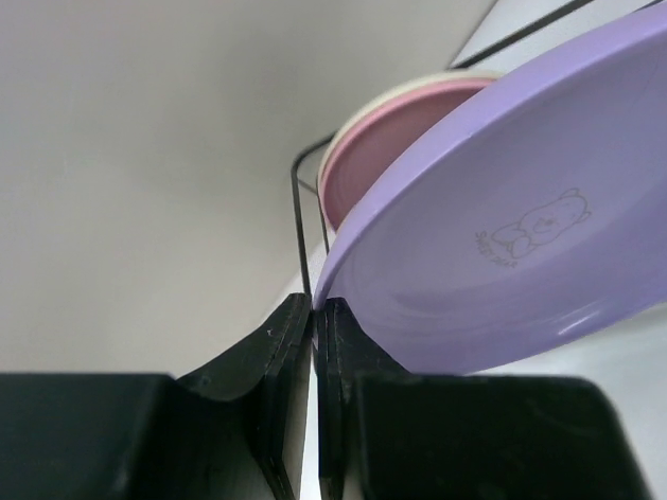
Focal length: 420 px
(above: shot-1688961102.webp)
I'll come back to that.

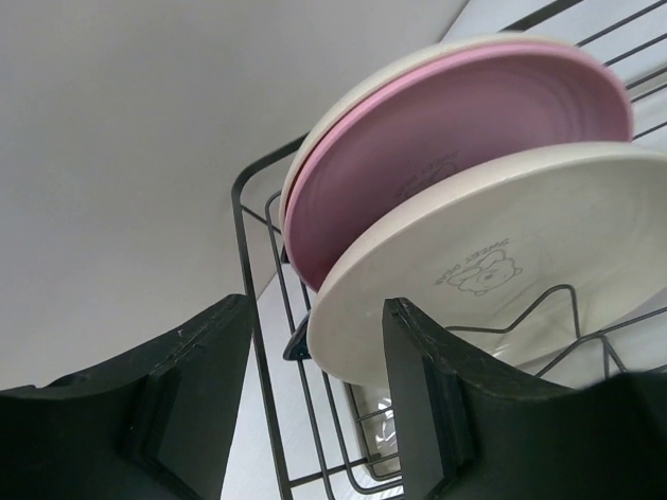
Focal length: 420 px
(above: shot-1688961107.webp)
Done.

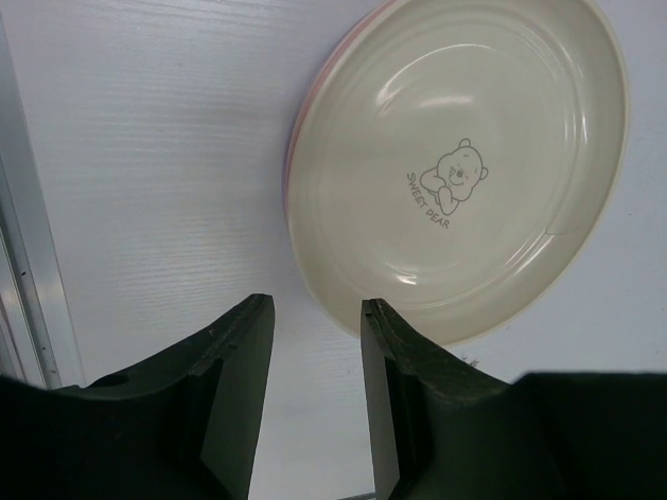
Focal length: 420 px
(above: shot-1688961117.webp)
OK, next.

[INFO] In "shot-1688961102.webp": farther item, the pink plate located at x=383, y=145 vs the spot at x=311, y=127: the spot at x=311, y=127
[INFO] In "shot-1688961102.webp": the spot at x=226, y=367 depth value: 3.2 inches
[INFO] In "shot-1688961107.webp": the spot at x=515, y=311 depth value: 10.2 inches
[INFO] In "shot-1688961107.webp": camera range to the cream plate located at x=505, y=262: 8.7 inches
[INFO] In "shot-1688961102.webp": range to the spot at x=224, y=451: 2.1 inches
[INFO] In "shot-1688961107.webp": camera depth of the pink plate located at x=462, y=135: 8.7 inches
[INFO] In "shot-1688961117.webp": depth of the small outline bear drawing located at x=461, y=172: 9.5 inches
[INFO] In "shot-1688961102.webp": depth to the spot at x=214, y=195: 17.3 inches
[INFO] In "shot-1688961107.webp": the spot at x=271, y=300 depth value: 16.7 inches
